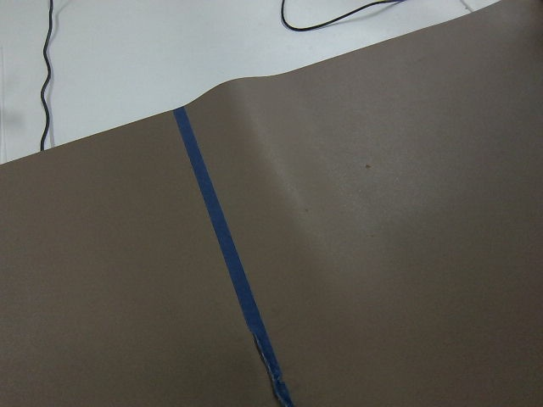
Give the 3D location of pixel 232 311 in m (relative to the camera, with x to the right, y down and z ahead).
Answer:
(-0.026, 0.070, 0.260)

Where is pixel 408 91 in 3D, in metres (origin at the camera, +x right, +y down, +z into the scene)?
(0.117, -0.097, 0.337)

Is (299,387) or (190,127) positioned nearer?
(299,387)

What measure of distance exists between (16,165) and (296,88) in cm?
24.3

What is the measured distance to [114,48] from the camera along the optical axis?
0.535 m

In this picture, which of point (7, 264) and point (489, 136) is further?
point (489, 136)

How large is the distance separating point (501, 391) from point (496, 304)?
5.1cm

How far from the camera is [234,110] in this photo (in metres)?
0.335

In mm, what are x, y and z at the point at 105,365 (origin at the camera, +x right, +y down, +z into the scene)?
(-105, 101, 249)

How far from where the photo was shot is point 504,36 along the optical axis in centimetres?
36.0

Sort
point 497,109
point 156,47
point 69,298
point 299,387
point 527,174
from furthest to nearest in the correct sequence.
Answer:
1. point 156,47
2. point 497,109
3. point 527,174
4. point 69,298
5. point 299,387

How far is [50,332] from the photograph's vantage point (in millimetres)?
261

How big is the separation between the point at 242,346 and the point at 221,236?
7.7cm

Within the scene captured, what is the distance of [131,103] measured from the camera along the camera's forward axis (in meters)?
0.488

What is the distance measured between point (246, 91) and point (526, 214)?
9.34 inches

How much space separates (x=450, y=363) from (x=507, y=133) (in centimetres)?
18.7

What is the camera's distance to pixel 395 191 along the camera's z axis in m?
0.294

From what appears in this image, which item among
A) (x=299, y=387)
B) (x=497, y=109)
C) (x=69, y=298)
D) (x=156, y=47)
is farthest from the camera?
(x=156, y=47)

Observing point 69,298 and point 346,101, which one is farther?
point 346,101

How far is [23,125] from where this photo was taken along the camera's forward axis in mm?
480

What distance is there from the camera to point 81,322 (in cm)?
26.3

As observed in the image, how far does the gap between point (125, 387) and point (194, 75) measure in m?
0.383

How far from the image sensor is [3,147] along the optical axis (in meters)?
0.466
